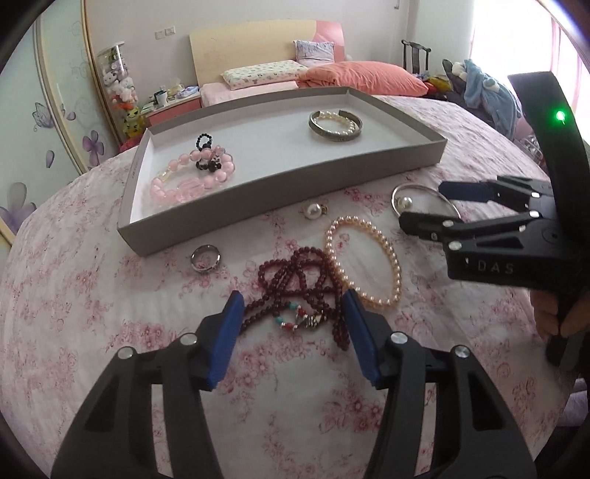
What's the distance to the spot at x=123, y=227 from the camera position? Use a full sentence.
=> The estimated depth of the spot at x=123, y=227 from the camera is 12.4 centimetres.
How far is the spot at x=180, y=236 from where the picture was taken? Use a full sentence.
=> The distance from the camera to the spot at x=180, y=236 comes out to 15.3 centimetres.
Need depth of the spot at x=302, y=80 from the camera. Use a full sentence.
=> In this image, the depth of the spot at x=302, y=80 is roughly 124.1 centimetres.
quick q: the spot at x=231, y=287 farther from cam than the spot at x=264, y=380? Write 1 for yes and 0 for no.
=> 1
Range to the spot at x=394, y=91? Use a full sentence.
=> Looking through the camera, the spot at x=394, y=91 is about 101.0 centimetres away.
